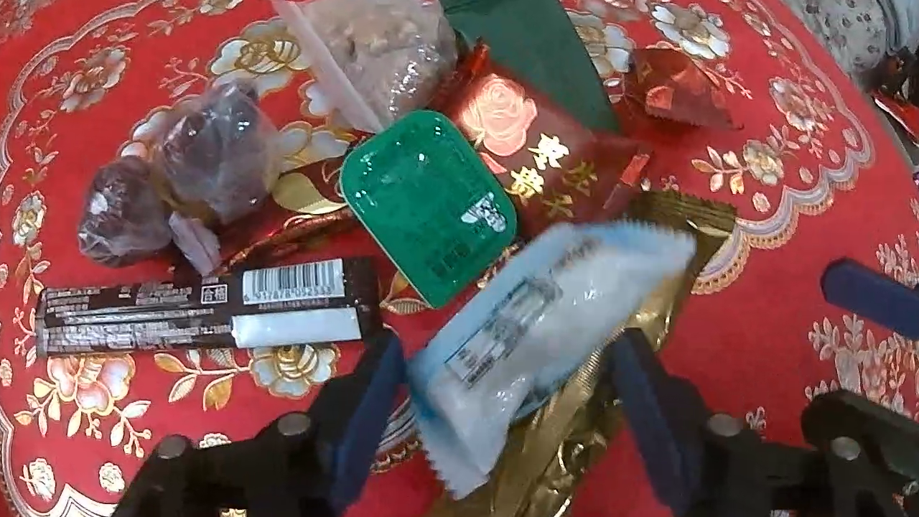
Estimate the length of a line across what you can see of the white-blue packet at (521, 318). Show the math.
Actual size: about 3.2 cm
Edge pixels: (487, 285), (574, 368)
Apparent size = sqrt((574 - 487)^2 + (368 - 285)^2) = 120 px
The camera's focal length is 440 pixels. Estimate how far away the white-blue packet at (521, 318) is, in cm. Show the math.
Distance = focal length * actual size / apparent size = 440 * 3.2 / 120 = 11.7 cm
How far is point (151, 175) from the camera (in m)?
0.092
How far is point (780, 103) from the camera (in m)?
0.240
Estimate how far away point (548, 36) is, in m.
0.171
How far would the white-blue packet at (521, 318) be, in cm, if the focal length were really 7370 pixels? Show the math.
Distance = focal length * actual size / apparent size = 7370 * 3.2 / 120 = 196.5 cm
